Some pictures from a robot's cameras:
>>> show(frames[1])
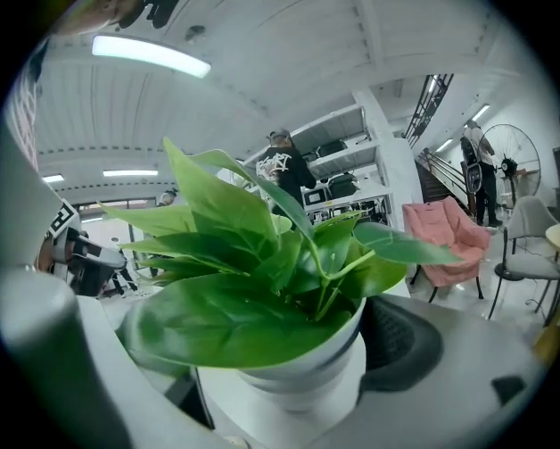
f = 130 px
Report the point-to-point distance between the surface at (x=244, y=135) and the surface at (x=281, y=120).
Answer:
0.82 meters
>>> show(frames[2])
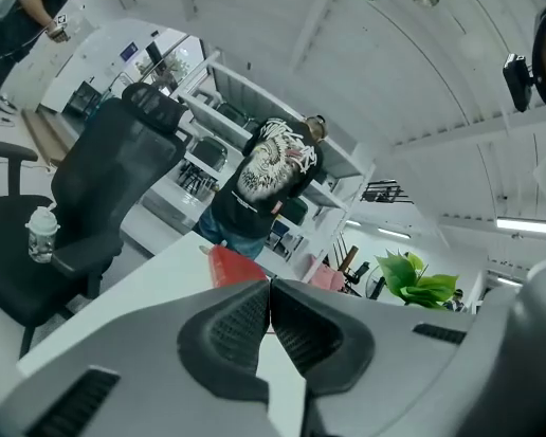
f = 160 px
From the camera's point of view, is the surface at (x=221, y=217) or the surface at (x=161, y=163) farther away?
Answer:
the surface at (x=221, y=217)
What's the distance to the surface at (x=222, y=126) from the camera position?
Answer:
1.29 meters
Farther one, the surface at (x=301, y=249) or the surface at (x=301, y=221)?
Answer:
the surface at (x=301, y=249)
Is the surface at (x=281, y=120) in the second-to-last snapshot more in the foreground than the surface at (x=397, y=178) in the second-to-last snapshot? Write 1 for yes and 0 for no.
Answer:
0
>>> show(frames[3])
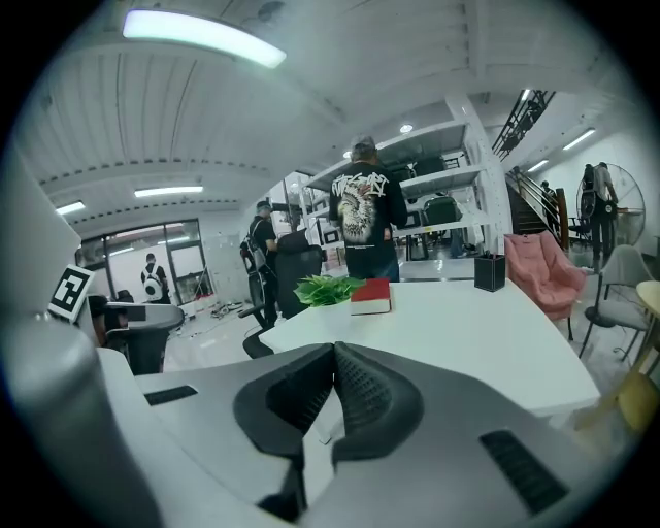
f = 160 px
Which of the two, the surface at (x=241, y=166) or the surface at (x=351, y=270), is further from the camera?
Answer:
the surface at (x=241, y=166)
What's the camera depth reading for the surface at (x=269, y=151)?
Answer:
2.29 meters
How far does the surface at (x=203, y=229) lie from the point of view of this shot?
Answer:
3.43 meters
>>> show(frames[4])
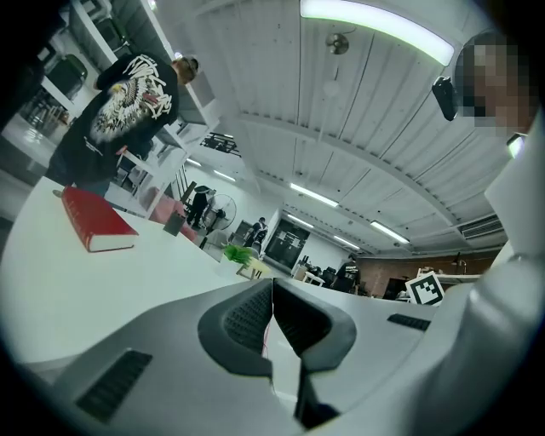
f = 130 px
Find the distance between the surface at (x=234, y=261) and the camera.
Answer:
0.53 meters
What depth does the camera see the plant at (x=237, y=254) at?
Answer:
0.55 meters
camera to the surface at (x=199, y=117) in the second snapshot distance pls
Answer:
1.42 meters
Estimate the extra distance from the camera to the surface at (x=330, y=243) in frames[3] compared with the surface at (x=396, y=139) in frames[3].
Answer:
0.75 meters
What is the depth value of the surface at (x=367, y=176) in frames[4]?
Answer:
2.09 meters
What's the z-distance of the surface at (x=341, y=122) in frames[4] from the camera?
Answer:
1.48 meters
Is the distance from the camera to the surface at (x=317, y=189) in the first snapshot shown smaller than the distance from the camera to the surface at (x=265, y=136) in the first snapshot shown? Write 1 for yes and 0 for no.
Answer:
1
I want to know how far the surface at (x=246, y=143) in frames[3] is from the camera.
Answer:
1.90 meters
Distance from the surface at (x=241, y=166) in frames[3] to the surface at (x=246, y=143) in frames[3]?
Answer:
0.70 meters
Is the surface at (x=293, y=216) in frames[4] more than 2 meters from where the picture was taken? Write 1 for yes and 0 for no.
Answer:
1
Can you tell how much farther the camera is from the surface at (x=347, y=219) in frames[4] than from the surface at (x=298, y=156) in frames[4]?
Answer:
1.22 meters
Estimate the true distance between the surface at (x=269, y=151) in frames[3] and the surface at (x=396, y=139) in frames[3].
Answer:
2.24 meters
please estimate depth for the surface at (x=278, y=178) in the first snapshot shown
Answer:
0.90 meters
